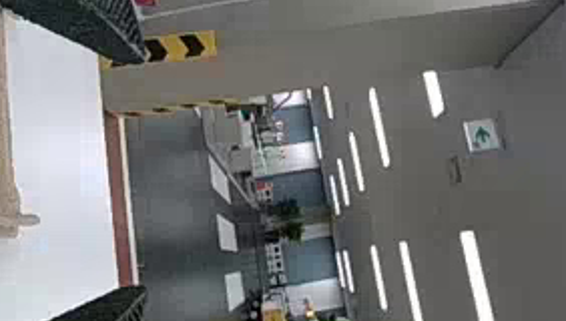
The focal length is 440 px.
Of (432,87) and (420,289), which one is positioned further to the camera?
(420,289)

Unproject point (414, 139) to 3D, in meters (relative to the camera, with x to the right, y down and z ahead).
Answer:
(1.608, -0.256, 5.214)

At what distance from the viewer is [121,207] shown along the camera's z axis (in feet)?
9.59

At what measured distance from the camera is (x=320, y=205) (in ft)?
43.59

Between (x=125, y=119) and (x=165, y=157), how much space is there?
40.07 inches

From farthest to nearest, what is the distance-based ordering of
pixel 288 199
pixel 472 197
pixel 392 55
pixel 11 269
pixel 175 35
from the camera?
pixel 288 199
pixel 472 197
pixel 392 55
pixel 175 35
pixel 11 269

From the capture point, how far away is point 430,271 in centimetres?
534.8

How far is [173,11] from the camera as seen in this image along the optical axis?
2220 mm

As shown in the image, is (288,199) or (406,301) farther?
(288,199)

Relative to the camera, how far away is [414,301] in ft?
20.03

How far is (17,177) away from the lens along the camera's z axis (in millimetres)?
384

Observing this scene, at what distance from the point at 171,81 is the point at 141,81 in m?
0.16

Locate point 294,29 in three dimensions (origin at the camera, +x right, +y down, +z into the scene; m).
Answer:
(0.062, -0.681, 2.283)

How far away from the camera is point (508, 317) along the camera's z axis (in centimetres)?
341.5

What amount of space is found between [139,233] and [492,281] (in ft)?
9.60

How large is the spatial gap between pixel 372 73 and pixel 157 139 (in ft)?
7.32

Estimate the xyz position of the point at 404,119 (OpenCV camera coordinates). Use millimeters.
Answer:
(1573, -529, 5536)

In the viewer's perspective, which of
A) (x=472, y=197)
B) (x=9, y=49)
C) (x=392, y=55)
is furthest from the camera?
(x=472, y=197)

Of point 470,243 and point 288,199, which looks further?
point 288,199

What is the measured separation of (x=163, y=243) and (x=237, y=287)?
13.654ft

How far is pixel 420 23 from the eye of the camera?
236.3 centimetres

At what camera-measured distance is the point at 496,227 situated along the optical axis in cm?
342.1

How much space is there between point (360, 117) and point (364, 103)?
49.3 centimetres
